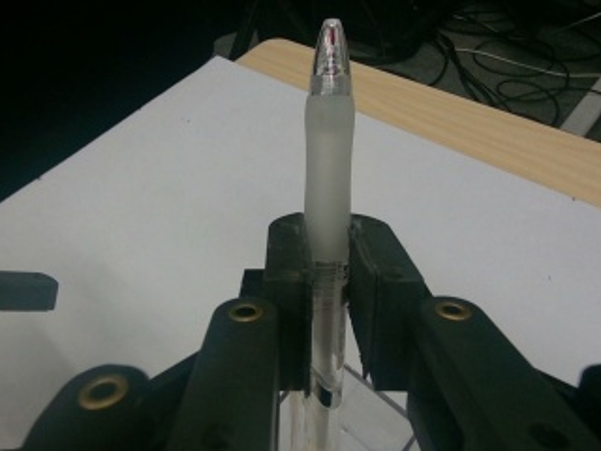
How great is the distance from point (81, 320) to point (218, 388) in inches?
10.98

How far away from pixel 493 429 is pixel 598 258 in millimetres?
287

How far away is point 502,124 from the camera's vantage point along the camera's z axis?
0.391m

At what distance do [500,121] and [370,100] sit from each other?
12.8 cm

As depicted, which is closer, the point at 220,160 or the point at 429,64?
the point at 220,160

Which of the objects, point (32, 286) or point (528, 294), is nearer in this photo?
point (32, 286)

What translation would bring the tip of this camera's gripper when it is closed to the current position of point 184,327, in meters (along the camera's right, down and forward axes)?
(-0.085, 0.063, 0.164)

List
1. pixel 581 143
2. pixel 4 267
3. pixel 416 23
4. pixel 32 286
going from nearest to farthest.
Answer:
pixel 32 286 → pixel 4 267 → pixel 581 143 → pixel 416 23

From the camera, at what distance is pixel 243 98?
1.408 feet

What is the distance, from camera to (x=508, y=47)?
4.819ft

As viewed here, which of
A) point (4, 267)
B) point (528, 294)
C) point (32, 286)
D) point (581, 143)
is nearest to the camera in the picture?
point (32, 286)

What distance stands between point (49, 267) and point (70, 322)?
5.9 centimetres

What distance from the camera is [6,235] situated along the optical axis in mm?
346

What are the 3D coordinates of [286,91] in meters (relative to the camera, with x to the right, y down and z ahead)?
(-0.015, -0.141, 0.428)

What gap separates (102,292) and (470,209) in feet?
0.928

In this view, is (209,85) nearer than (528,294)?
No

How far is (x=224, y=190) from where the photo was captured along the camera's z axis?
1.148 feet

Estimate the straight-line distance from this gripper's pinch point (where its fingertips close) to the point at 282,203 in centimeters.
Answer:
22.4

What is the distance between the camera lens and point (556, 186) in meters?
0.340

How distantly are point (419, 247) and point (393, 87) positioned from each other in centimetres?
22.3

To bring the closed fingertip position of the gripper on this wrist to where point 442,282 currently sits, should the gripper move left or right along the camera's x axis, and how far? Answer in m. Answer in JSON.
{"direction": "right", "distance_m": 0.089}

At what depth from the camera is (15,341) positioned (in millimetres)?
284

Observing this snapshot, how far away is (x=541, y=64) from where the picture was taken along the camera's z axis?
1.391m

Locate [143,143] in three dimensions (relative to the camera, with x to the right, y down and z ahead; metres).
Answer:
(-0.156, -0.081, 0.400)

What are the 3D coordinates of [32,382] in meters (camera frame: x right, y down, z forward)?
(-0.177, 0.104, 0.263)

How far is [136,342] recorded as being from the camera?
274mm

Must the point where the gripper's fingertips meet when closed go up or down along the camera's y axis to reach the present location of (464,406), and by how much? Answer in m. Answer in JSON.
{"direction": "down", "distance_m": 0.018}
